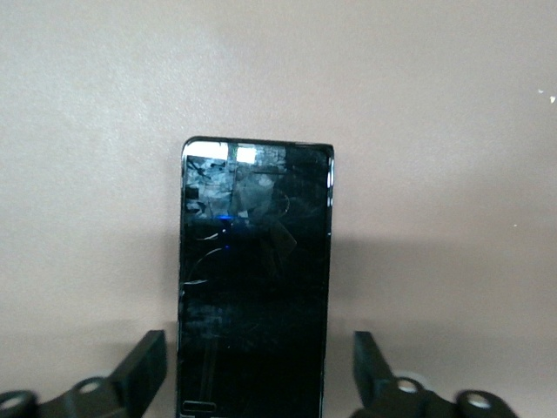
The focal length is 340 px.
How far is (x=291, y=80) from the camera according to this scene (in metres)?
0.162

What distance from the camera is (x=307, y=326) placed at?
0.151 meters

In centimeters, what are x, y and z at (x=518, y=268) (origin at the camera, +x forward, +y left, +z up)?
(18.7, -13.2, -3.1)

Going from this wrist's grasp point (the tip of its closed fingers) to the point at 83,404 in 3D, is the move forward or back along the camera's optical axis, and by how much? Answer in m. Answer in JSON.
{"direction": "back", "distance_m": 0.067}

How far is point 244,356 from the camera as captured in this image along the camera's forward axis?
0.150 m

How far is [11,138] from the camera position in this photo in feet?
0.485

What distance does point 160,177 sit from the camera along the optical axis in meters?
0.158

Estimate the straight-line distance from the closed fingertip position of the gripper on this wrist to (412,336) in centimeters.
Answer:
8.3

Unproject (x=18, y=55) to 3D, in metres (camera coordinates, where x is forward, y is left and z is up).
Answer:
(0.146, 0.114, 0.069)

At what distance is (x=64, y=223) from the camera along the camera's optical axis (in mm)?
153

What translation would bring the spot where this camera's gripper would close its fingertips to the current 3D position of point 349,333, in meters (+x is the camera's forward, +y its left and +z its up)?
(0.011, -0.046, -0.001)

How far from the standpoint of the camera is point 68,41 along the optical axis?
0.487 feet

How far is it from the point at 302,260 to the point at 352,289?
0.134 feet

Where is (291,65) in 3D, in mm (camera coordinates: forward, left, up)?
(162, -5, 71)

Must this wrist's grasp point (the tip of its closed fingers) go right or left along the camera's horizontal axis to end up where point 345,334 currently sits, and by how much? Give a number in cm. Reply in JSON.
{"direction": "right", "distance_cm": 4.3}

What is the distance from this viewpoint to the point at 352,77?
16.6cm

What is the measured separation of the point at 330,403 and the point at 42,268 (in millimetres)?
157

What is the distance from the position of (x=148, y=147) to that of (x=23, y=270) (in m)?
0.080

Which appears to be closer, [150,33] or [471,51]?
[150,33]

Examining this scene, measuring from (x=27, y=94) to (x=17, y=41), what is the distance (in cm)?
2.2

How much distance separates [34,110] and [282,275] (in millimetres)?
132

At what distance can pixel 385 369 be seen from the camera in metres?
0.116

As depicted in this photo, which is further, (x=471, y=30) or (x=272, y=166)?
(x=471, y=30)

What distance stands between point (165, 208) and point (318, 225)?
0.236 feet
